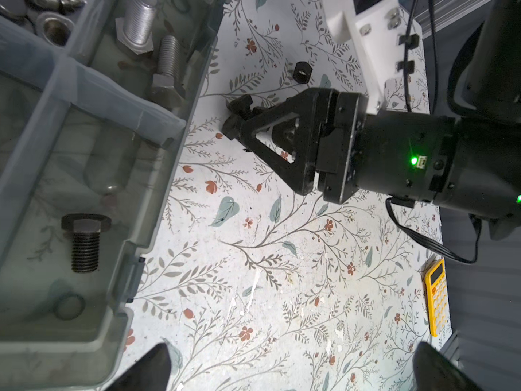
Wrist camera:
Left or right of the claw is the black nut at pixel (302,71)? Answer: right
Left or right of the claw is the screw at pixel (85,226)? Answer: left
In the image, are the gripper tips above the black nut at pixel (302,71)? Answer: no
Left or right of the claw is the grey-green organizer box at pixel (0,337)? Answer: left
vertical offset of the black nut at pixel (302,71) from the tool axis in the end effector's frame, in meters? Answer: up 0.101
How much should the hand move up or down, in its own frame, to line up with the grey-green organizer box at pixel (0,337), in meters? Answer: down 0.033
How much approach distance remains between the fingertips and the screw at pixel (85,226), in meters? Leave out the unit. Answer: 0.071
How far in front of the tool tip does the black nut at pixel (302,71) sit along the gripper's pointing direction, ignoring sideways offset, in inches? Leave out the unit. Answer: 10.7
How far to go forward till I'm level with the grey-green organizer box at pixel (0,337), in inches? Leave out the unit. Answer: 1.5
